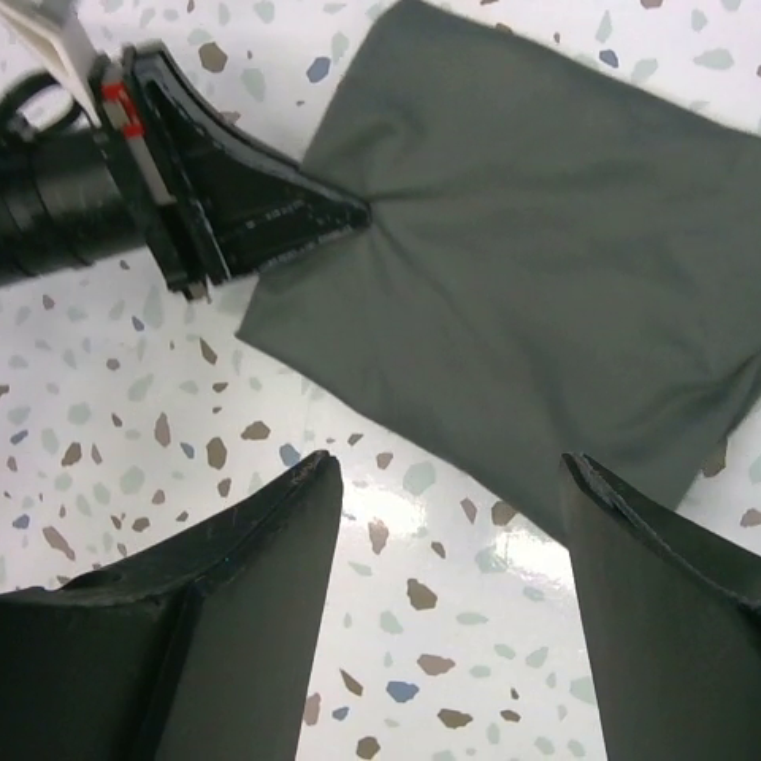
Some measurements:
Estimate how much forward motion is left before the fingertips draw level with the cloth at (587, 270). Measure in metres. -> 0.154
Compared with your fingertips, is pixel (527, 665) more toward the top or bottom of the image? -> bottom
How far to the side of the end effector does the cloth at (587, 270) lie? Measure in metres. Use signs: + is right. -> +0.065
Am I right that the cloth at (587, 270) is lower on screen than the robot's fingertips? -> no
